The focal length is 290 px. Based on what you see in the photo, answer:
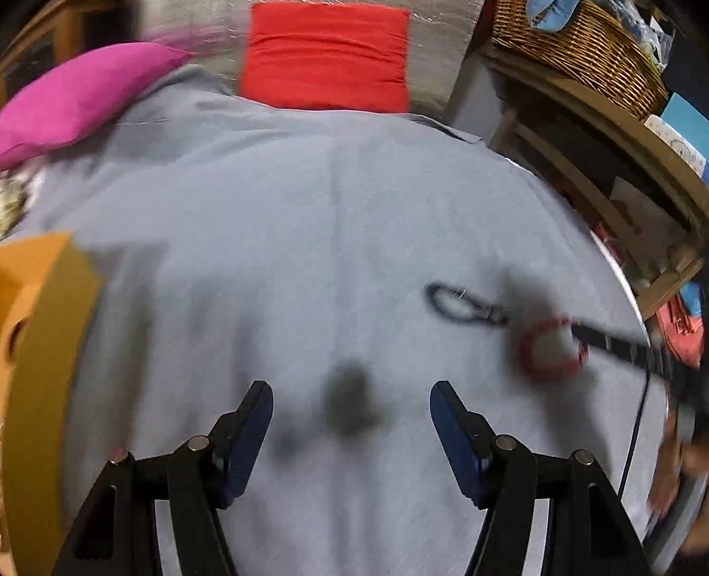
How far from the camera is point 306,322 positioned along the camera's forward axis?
0.620 ft

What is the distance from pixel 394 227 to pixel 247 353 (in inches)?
6.81

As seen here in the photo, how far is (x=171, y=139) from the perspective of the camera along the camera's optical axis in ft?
1.059

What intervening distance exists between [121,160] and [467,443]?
0.500 meters

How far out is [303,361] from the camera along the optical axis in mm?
172

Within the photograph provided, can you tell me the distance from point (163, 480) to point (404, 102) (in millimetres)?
773

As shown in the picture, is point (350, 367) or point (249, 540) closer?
point (249, 540)

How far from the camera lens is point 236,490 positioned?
63 millimetres

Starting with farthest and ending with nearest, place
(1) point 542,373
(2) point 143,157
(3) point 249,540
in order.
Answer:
(2) point 143,157 > (1) point 542,373 > (3) point 249,540

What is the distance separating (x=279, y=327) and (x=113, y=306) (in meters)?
0.142

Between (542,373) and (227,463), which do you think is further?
(542,373)

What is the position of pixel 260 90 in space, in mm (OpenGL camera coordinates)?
(-202, 441, -508)

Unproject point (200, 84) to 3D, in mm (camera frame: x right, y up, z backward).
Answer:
(-281, 387, -385)

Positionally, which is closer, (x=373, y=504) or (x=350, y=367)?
(x=373, y=504)

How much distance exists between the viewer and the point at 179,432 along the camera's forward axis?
5.22 inches

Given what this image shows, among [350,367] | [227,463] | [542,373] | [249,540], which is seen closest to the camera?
[227,463]

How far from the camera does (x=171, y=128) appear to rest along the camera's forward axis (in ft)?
1.055

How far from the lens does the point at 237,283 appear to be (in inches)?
7.84

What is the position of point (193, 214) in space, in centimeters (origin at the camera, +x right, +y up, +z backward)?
(-15.2, 7.3, -24.1)

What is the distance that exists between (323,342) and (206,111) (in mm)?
424

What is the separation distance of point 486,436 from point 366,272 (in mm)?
163

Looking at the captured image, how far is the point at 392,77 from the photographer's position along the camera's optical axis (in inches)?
22.15

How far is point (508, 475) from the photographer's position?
0.183ft
